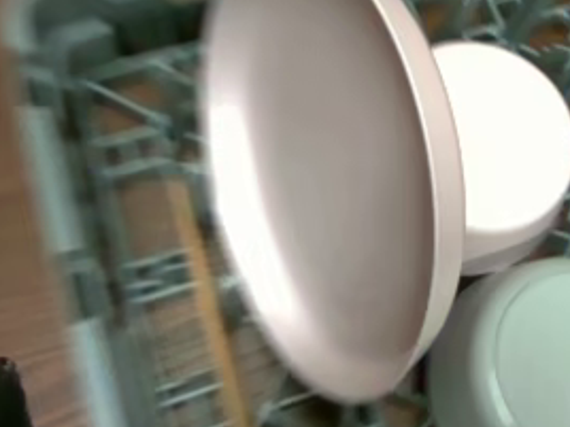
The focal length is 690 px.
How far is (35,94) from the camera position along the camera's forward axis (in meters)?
0.316

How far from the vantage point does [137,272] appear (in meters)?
0.374

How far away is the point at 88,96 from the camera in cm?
39.2

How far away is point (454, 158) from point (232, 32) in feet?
0.488

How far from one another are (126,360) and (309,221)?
9.8cm

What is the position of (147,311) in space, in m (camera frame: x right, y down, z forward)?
(-0.069, 0.049, 0.369)

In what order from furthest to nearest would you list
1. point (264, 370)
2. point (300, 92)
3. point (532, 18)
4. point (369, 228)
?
point (532, 18), point (264, 370), point (300, 92), point (369, 228)

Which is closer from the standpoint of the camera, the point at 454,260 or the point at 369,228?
the point at 454,260

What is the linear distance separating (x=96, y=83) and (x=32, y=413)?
0.175 metres

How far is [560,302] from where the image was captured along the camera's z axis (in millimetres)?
288

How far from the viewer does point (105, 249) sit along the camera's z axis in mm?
348

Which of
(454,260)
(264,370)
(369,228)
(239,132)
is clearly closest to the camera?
(454,260)

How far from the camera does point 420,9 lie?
42.9 centimetres

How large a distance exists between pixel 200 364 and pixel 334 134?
0.483 feet

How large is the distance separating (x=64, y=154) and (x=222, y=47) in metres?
0.087

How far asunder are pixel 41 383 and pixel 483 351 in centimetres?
22.7

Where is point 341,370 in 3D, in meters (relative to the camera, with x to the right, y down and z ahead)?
(0.024, 0.063, 0.287)

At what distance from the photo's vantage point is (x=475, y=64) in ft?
1.052

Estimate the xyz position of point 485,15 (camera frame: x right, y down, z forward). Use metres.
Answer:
(0.130, -0.127, 0.424)

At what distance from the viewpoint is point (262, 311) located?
0.332 meters

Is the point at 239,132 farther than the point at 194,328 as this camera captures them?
No

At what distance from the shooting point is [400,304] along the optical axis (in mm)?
250

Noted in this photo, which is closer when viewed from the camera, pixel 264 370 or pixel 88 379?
pixel 88 379
